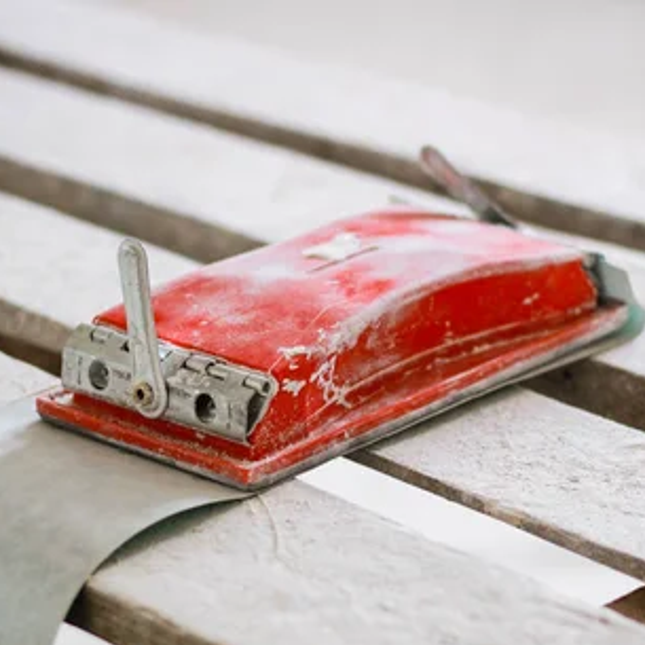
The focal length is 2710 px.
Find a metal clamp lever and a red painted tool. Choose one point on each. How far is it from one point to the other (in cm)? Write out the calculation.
Metal clamp lever: pixel (140, 330), depth ≈ 89.5 cm
Red painted tool: pixel (335, 339), depth ≈ 91.0 cm
Offset in the image plane ≈ 6.4 cm
Depth offset = 91.0 − 89.5 = 1.5 cm
Straight-line distance = √(offset in the image plane² + depth offset²) = √(6.4² + 1.5²) = 6.6 cm
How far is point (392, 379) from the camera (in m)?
0.94
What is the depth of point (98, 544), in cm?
84.4
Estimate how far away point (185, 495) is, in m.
0.87
